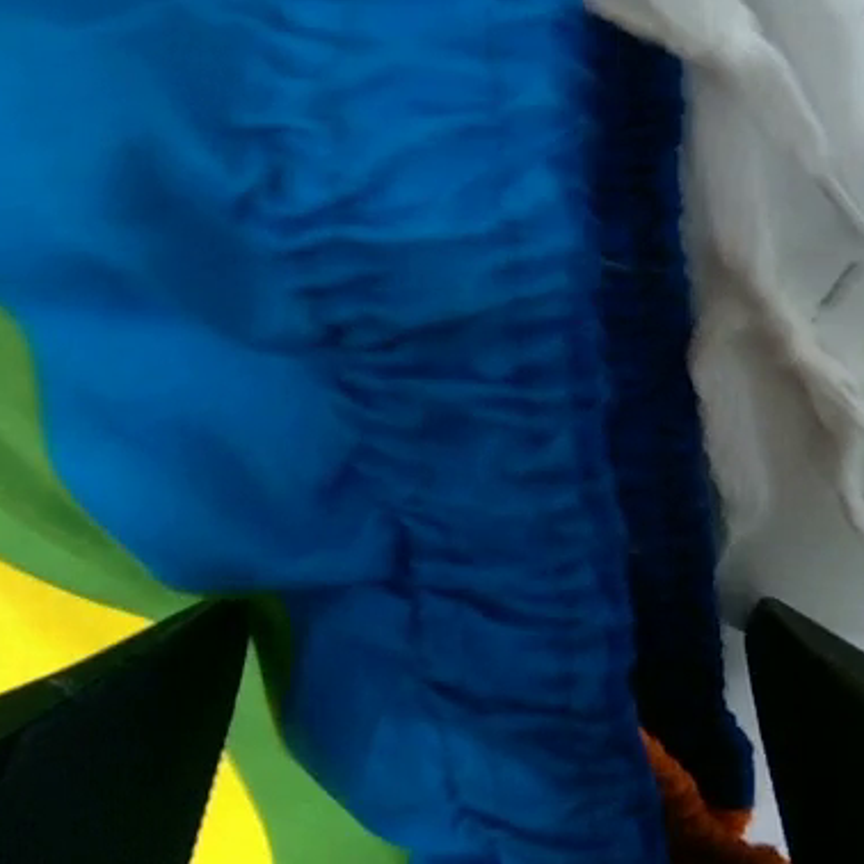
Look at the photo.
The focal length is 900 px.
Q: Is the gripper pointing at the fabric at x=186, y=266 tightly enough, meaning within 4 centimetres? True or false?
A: false
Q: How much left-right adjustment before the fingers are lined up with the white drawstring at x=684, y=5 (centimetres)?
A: Estimate: 2.3 centimetres right.
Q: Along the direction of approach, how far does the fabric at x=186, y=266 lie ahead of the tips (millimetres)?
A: The fabric at x=186, y=266: 16 millimetres.
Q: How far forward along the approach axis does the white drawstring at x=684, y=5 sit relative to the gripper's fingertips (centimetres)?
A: 2.4 centimetres along the approach axis.
